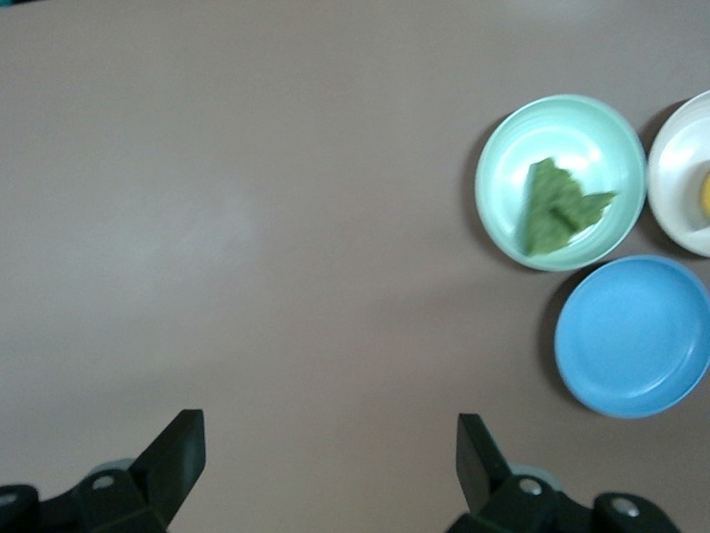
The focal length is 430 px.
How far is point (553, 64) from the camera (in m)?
0.50
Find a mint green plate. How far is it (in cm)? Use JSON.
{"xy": [570, 128], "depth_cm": 50.2}
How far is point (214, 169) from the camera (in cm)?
50.1
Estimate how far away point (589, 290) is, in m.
0.52
